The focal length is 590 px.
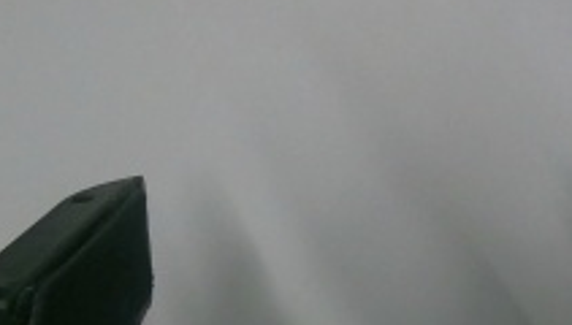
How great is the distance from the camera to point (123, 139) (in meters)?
0.15

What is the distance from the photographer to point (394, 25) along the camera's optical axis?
16.1 centimetres

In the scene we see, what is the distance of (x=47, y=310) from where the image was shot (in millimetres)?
66

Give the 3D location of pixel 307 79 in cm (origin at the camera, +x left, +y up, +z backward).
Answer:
(-0.6, 2.2, -15.5)

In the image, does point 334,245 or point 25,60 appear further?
point 25,60

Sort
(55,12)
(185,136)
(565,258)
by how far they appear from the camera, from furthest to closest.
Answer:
(55,12) > (185,136) > (565,258)

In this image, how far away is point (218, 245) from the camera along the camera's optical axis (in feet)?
0.44

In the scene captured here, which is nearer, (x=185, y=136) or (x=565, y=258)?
(x=565, y=258)

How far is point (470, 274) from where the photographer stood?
12.5cm

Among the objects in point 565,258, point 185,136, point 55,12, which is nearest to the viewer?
point 565,258

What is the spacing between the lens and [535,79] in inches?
5.80

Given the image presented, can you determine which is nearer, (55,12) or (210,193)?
(210,193)

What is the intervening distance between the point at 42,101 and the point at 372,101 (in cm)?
8.7

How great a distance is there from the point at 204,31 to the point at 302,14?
0.03 metres

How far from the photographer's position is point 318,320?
0.406 feet

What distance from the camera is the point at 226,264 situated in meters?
0.13

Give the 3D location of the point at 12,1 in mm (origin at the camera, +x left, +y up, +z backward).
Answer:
(80, 47, -180)

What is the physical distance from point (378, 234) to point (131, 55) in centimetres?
8.4

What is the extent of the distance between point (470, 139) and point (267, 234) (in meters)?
0.05

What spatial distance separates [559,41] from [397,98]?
0.156ft

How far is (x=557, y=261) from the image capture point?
0.12 m

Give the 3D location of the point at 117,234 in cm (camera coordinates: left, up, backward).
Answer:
(2.3, -1.0, -8.2)
